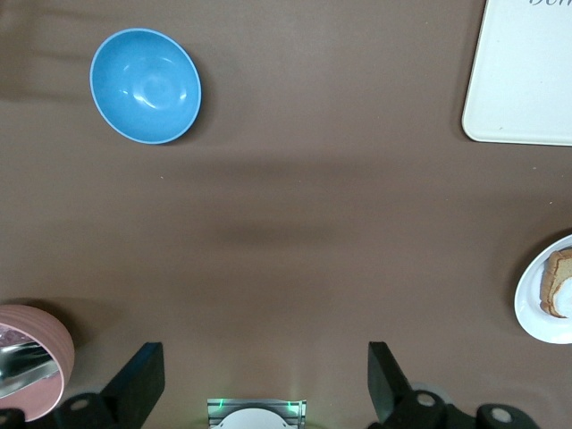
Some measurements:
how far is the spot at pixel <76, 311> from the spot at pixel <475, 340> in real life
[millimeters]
Somewhere around 720 mm.
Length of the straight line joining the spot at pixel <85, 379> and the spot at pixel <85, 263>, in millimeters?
It comes to 248 mm.
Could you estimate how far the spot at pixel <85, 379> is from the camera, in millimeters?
It's roughly 642 mm from the lens.
